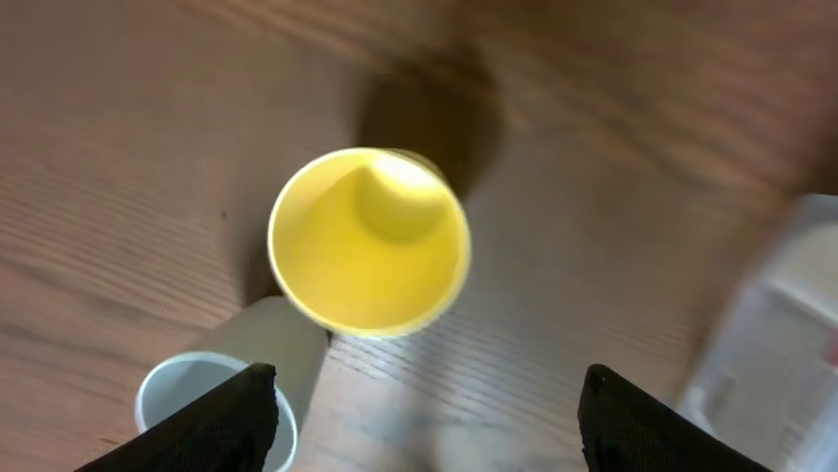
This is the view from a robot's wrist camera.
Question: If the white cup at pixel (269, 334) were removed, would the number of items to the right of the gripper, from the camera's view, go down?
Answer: no

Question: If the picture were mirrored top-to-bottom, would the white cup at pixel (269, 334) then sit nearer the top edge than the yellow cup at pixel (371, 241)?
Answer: yes

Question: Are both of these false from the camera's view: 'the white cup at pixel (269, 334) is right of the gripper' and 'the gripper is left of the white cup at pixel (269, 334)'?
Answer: yes

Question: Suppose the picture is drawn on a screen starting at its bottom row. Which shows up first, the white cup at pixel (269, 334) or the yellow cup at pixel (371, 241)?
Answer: the white cup

